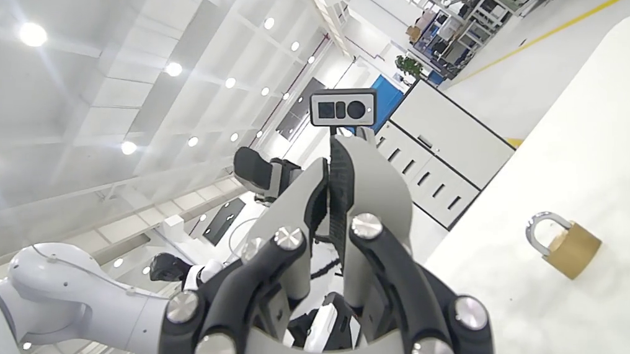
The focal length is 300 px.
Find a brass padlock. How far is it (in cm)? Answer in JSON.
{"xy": [575, 247], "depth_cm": 25.1}
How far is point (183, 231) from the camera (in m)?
5.970
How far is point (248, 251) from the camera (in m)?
0.088
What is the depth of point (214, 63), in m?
5.219
